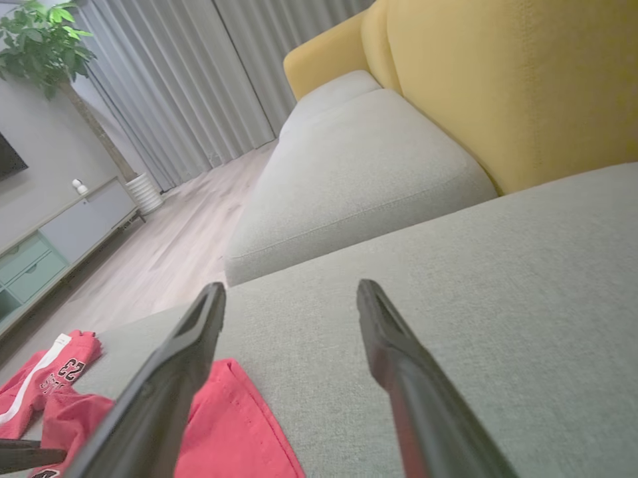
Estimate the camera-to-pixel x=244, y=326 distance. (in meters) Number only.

0.38

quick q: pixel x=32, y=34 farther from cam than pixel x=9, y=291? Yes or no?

yes

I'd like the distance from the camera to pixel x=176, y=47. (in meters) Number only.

3.37

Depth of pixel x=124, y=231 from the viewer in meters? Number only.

3.19

